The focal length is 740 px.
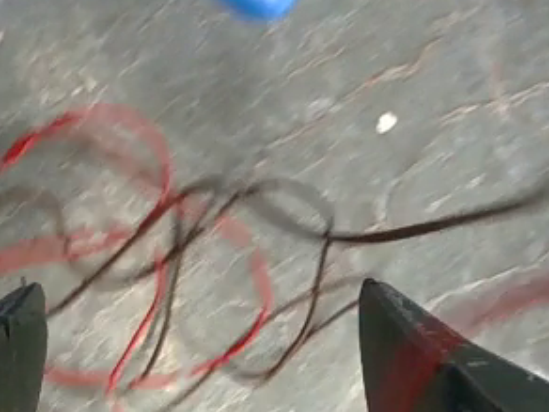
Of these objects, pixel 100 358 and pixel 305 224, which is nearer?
pixel 100 358

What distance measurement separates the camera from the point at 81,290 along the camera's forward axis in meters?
0.217

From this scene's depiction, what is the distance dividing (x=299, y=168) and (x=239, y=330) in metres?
0.058

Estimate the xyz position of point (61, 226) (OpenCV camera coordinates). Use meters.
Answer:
(-0.062, 0.006, 0.211)

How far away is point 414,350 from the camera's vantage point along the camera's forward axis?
0.111 meters

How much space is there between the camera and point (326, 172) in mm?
256

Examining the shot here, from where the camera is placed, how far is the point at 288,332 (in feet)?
0.851

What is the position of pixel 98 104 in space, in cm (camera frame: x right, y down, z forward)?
(-5.1, -2.9, 21.0)

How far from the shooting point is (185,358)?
0.787 feet

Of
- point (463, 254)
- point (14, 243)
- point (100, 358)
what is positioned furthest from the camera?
point (463, 254)

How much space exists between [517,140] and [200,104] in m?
0.141

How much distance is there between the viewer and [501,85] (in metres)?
0.291

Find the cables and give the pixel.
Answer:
(96,237)

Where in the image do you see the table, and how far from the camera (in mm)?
(538, 40), 297 mm

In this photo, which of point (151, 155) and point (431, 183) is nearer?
point (151, 155)

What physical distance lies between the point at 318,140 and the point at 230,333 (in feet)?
0.235

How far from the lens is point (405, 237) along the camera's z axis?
280 mm

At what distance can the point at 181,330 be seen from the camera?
237 millimetres

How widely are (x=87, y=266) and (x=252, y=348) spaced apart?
0.223ft
